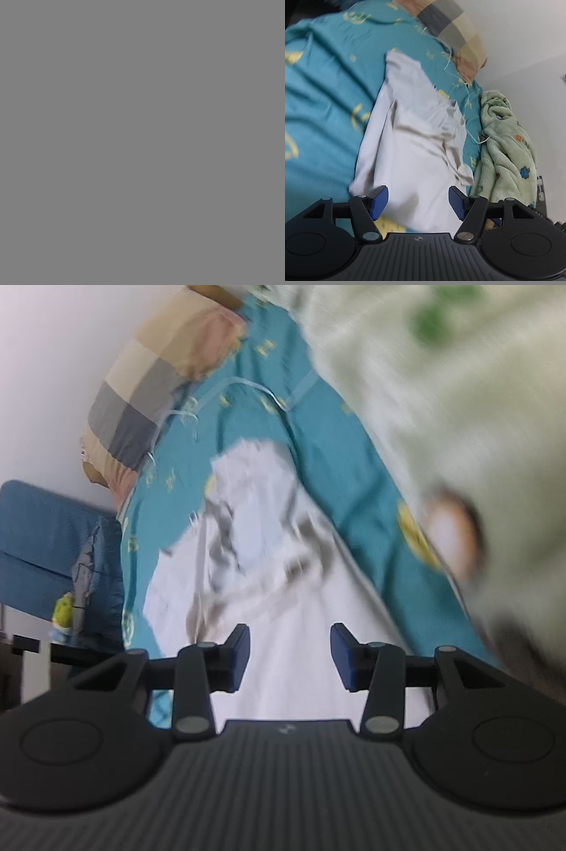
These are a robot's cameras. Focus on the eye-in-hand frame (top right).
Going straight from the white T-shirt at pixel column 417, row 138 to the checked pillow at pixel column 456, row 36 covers 818 millimeters.
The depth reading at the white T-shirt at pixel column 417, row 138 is 321 millimeters.
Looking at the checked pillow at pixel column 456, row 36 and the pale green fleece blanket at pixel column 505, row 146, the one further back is the checked pillow.
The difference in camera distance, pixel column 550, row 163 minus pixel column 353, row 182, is 530 millimeters.
